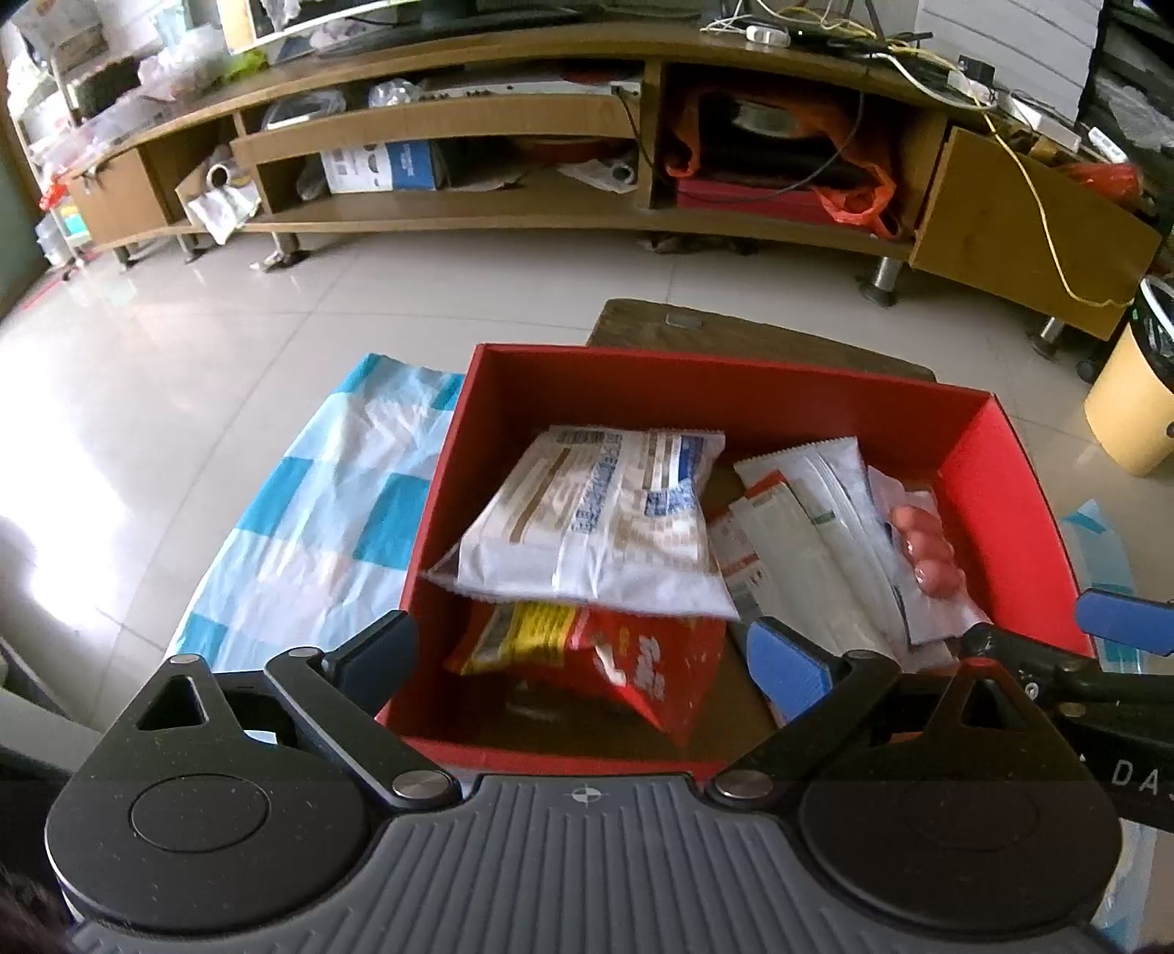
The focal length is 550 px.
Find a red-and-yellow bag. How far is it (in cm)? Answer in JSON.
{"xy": [602, 661], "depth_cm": 16.6}
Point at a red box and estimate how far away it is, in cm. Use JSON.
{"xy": [1028, 507], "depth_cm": 19.8}
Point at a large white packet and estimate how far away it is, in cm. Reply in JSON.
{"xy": [595, 514], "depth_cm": 18.7}
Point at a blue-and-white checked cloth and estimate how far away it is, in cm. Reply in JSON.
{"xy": [331, 514], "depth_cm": 26.4}
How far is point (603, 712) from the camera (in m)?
0.191
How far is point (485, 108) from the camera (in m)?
0.561
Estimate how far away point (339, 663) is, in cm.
9.7
